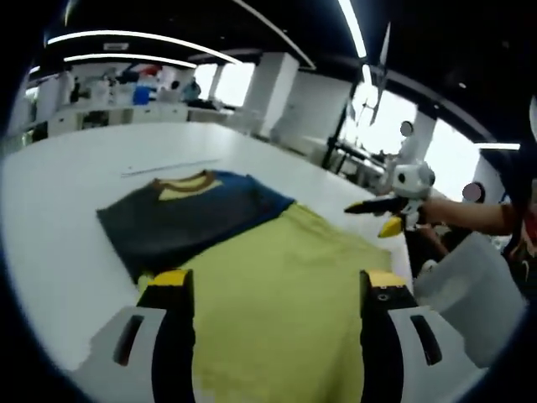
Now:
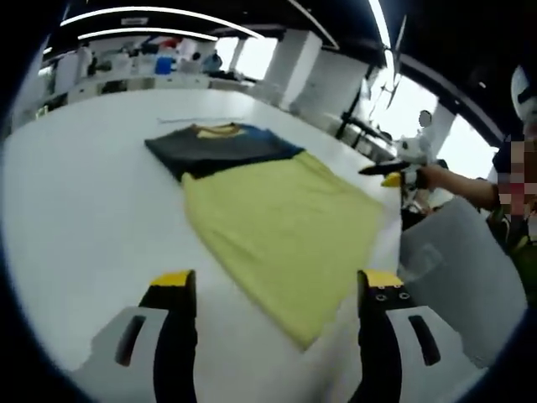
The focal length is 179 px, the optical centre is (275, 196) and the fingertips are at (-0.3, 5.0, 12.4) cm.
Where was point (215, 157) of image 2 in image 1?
[181, 241]
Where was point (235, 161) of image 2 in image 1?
[208, 242]
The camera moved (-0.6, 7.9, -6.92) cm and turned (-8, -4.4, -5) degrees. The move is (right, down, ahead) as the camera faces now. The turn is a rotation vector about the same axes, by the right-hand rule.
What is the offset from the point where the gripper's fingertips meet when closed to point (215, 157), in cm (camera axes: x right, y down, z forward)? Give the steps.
Same point in image 1: (181, 241)
Lens distortion: too large to triangulate
Depth ≈ 27.3 cm
Right of the camera ≈ -9.7 cm
Down from the camera ≈ -6.4 cm
From the fingertips = (right, down, depth) − fingertips = (-9.7, -6.4, 27.3) − (-0.3, 5.0, 12.4) = (-9.4, -11.4, 14.9) cm
Between the fingers? no
